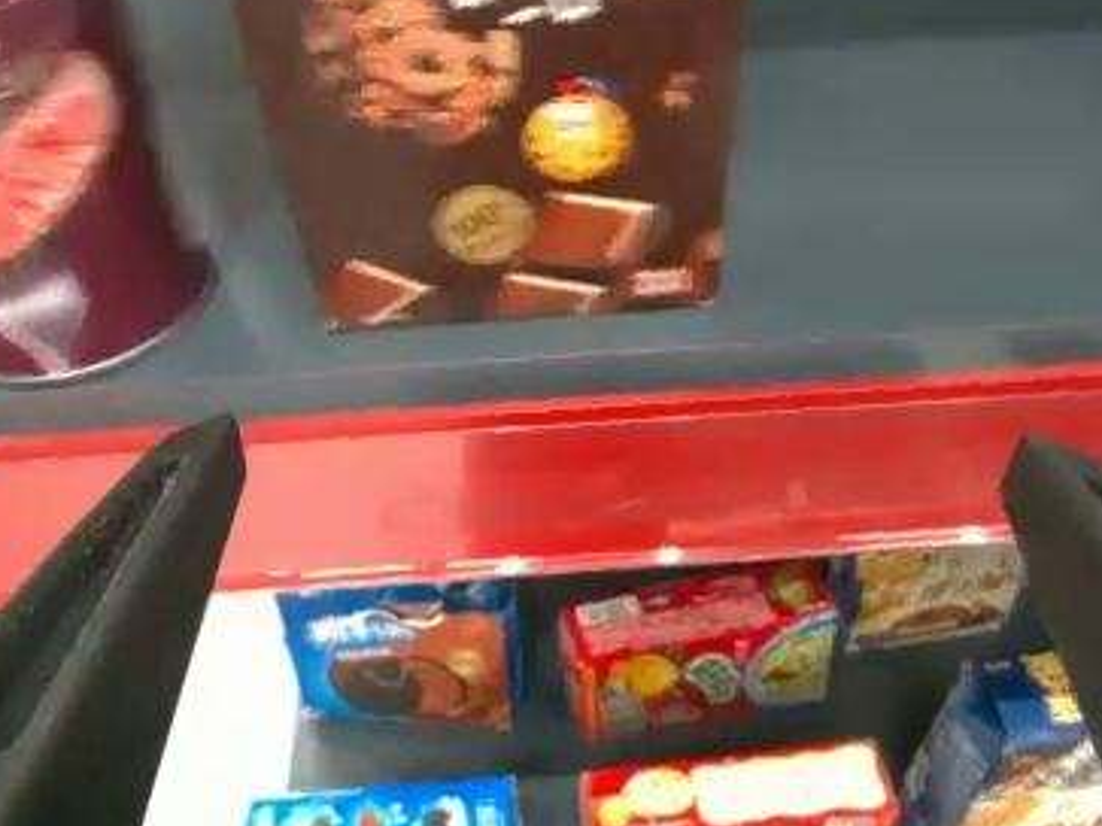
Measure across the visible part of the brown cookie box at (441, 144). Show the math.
Actual size ≈ 8.6 cm
Opposite edges: (274, 144), (733, 144)
Size in the image = 733 - 274 = 459 px
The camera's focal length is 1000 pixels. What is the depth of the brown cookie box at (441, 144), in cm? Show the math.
Distance from the camera = focal length * actual size / size in the image = 1000 * 8.6 / 459 = 18.7 cm
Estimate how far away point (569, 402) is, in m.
0.205
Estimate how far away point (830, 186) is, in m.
0.244
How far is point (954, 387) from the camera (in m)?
0.204
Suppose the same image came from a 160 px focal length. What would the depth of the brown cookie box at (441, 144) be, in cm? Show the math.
Distance from the camera = focal length * actual size / size in the image = 160 * 8.6 / 459 = 3.0 cm
